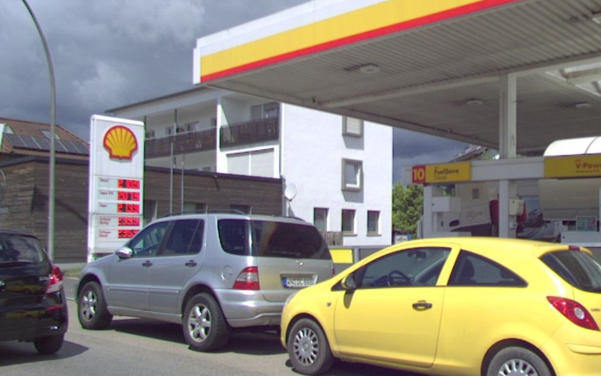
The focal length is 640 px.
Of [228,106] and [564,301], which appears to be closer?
[564,301]

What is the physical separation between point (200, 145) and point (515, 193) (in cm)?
2431

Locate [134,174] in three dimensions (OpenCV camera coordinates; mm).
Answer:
(-5542, -429, 22652)

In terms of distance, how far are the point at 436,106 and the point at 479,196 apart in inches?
142

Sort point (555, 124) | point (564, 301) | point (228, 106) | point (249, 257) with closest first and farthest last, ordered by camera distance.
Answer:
point (564, 301) < point (249, 257) < point (555, 124) < point (228, 106)

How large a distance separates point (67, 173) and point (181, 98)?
570 inches

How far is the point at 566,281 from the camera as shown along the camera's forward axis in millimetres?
4822

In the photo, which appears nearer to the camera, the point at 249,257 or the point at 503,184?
the point at 249,257

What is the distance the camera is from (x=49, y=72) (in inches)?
844

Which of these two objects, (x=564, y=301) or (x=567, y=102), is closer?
(x=564, y=301)

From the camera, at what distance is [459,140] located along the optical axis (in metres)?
23.6

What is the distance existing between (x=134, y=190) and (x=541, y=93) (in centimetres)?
1375

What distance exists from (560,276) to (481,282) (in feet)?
2.32

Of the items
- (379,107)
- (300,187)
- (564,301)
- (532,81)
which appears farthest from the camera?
(300,187)

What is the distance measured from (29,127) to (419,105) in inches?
1566

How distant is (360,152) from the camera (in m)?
34.6

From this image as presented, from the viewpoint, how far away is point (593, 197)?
45.7 ft

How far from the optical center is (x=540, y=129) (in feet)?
70.6

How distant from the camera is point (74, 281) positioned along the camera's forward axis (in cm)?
707

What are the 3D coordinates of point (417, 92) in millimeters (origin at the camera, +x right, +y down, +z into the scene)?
(3021, -2375, 16198)

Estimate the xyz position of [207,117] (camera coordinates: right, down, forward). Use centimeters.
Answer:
(-536, -398, 3860)

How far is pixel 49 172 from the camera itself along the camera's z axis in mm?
21155

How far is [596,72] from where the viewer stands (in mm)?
14792
